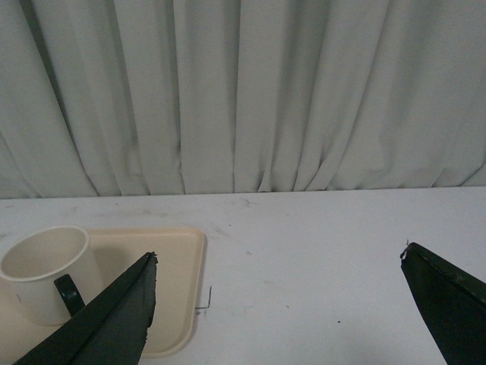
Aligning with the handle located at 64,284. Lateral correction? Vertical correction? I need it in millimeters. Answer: 199 to the left and 181 down
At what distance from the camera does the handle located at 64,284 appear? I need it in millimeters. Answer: 319
